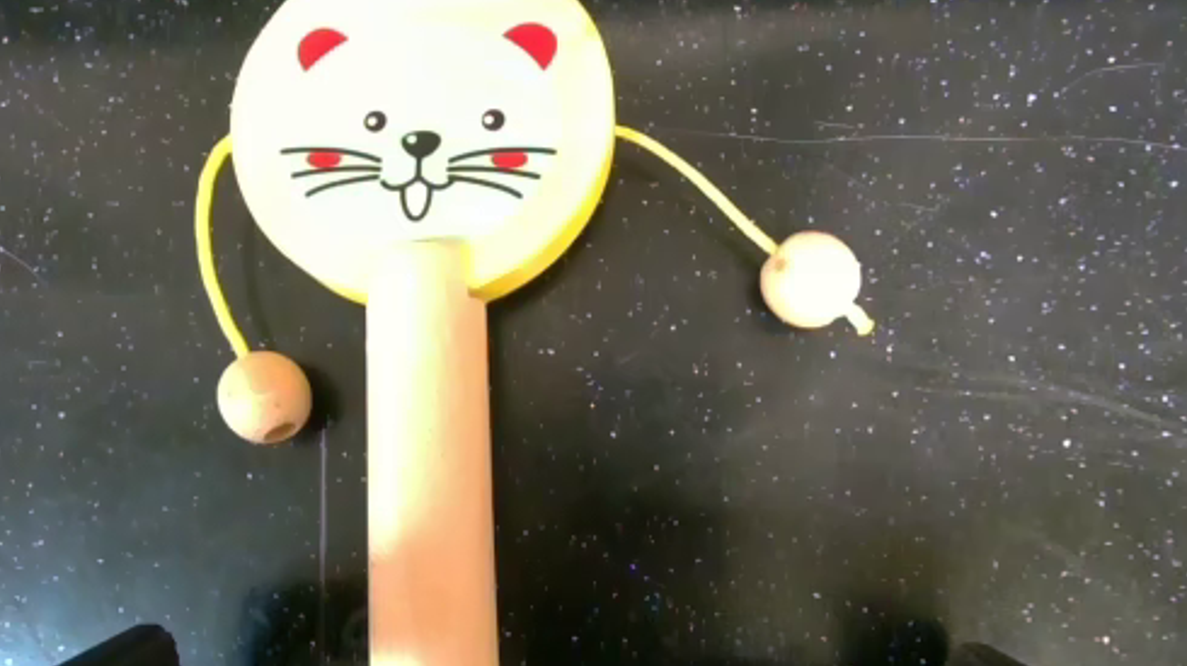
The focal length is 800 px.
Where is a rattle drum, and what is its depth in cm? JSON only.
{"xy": [432, 449], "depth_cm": 8.7}
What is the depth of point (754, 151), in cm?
10.5
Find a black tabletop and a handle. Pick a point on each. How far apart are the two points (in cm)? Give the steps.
Black tabletop: at (1047, 521), depth ~ 9.9 cm
Handle: at (434, 596), depth ~ 8.6 cm
Difference across the image ~ 7.5 cm
Depth difference = 9.9 - 8.6 = 1.3 cm
Straight-line distance = sqrt(difference across the image**2 + depth difference**2) = sqrt(7.5**2 + 1.3**2) = 7.6 cm
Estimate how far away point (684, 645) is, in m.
0.100
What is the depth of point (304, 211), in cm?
8.7
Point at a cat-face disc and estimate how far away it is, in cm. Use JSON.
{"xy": [422, 131], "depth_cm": 8.7}
